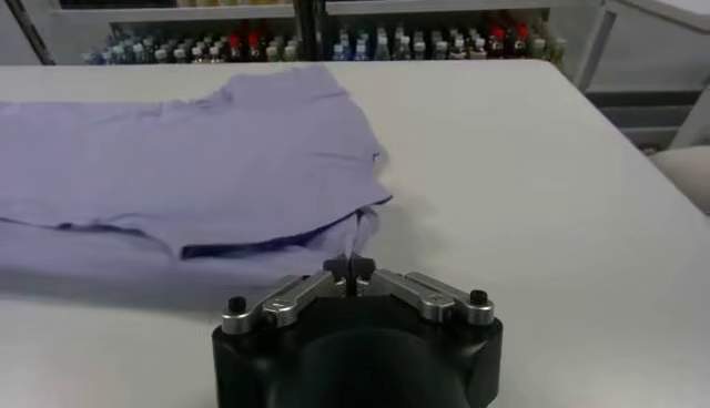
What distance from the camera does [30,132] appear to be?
0.421 meters

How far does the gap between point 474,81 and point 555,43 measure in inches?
40.92

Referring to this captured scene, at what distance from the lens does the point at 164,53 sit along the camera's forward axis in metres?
1.400

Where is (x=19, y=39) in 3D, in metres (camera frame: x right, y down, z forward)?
(-1.824, -0.907, 1.968)

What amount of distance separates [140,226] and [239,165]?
4.08 inches

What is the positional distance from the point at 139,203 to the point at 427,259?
0.245m

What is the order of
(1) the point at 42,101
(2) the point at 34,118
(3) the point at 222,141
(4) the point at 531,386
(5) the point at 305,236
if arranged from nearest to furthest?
1. (4) the point at 531,386
2. (5) the point at 305,236
3. (3) the point at 222,141
4. (2) the point at 34,118
5. (1) the point at 42,101

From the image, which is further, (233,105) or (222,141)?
(233,105)

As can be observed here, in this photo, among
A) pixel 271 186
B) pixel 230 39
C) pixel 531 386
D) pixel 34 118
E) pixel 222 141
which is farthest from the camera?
pixel 230 39

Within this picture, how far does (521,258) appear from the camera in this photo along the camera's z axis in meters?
0.280

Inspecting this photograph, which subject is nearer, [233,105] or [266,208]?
[266,208]

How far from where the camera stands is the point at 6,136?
0.413 meters

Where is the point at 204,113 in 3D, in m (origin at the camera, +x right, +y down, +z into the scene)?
(-0.184, -0.113, 0.436)

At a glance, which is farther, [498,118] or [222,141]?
[498,118]

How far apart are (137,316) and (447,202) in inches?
10.22

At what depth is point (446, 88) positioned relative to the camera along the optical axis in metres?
0.517

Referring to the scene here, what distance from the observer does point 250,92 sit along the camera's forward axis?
0.485 metres

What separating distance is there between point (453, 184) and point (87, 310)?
1.025ft

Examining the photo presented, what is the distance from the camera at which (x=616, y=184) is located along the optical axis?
344 mm

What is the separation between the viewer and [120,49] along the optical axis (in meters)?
1.388

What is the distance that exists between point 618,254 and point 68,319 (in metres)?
0.403

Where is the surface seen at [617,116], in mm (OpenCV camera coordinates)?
(1474, -521, 2080)

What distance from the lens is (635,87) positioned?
2.075 metres
